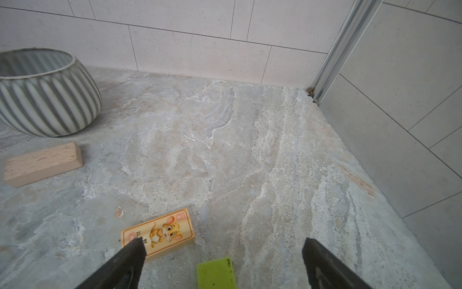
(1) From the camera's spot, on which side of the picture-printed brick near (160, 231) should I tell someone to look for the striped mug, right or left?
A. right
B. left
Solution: B
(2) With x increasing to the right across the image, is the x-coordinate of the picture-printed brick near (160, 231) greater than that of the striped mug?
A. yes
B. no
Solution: A
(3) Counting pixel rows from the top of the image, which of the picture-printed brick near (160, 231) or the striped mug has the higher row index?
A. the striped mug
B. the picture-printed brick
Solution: B
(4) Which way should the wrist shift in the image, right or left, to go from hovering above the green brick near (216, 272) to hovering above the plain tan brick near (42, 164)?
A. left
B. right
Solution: A
